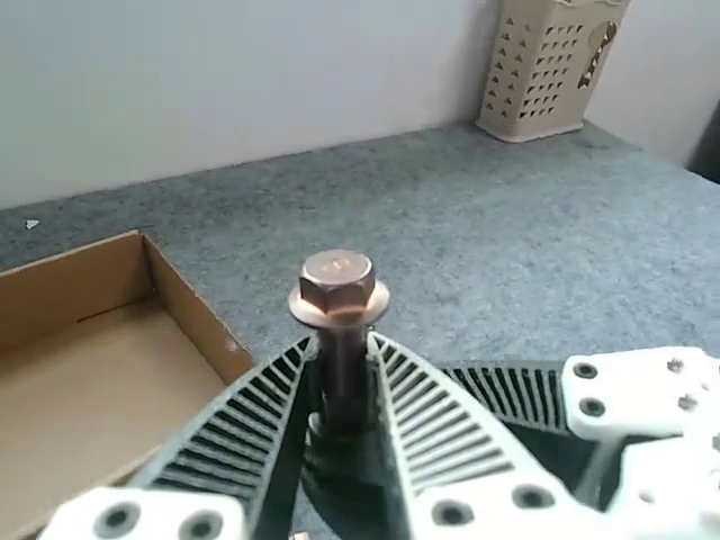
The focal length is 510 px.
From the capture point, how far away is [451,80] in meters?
0.593

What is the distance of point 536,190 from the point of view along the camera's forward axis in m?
0.524

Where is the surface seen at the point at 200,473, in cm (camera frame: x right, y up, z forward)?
(-2.6, -3.3, 8.4)

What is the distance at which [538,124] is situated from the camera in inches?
23.71

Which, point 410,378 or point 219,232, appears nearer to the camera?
point 410,378

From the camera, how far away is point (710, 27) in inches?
29.44

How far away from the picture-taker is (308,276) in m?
0.101

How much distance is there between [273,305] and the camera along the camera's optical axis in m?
0.356

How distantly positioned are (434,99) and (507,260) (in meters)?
0.260

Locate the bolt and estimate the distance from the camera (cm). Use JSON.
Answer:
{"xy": [343, 295], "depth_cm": 10.1}

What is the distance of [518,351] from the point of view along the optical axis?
0.342 meters

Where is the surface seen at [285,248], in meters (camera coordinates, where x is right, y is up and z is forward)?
(-0.060, 0.017, 0.408)

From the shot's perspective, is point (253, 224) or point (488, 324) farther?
point (253, 224)

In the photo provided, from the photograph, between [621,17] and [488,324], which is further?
[621,17]

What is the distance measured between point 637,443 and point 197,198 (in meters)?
0.415

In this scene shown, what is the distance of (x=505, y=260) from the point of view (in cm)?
42.3

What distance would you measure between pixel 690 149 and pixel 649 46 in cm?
36.1

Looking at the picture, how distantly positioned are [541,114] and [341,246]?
329 millimetres
